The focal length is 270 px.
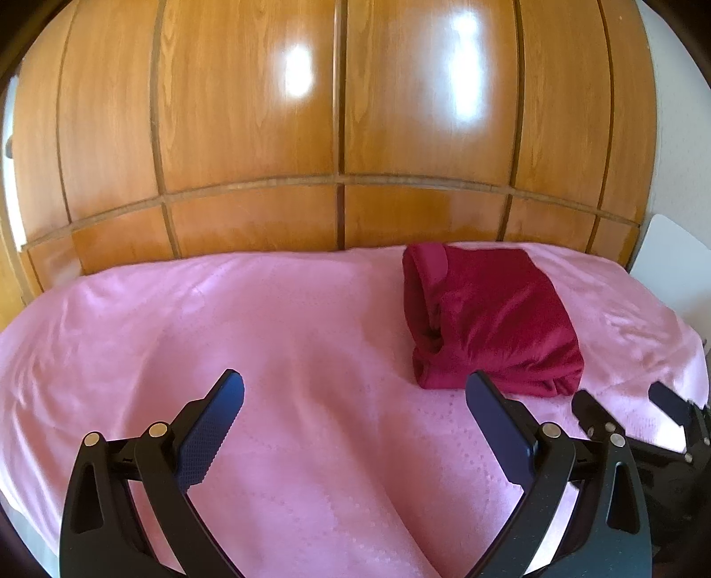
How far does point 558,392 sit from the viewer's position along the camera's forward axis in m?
0.224

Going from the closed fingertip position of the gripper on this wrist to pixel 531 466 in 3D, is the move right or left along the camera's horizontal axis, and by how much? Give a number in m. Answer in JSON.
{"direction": "right", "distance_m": 0.049}

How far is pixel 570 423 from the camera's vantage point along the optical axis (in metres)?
0.183

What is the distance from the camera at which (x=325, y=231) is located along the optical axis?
50.3 cm

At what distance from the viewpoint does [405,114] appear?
40.0cm

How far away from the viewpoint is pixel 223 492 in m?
0.154

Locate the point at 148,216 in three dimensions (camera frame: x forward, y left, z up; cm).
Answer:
(41.6, 42.6, 15.7)

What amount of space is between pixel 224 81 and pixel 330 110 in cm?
19.9

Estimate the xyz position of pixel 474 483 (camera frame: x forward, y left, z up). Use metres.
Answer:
(0.168, -0.094, -0.154)

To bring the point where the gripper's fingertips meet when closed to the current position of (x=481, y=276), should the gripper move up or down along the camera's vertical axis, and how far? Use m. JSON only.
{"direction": "up", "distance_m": 0.057}

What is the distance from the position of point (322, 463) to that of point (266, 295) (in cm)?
23.6

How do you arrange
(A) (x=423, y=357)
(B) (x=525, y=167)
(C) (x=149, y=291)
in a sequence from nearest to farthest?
(A) (x=423, y=357)
(C) (x=149, y=291)
(B) (x=525, y=167)

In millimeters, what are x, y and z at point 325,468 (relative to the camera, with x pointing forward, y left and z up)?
(183, 27, -138)

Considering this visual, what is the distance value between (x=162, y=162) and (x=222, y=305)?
0.317m

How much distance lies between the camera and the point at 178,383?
23.4 centimetres

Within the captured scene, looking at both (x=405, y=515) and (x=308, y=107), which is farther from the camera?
(x=308, y=107)

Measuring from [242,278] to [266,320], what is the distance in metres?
0.105

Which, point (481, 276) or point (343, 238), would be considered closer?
point (481, 276)

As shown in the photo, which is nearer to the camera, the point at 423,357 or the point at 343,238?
the point at 423,357

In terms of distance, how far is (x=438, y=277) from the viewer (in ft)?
0.996

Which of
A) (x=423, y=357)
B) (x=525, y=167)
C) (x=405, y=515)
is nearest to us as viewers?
(x=405, y=515)

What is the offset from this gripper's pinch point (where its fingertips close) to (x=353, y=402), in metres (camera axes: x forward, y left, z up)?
(0.105, 0.004, -0.064)

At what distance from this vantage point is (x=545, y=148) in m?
0.435

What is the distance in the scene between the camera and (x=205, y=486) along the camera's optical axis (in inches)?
6.08

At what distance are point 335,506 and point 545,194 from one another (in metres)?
0.684

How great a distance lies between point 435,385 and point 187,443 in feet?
0.723

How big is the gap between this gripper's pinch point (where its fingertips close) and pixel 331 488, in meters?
0.121
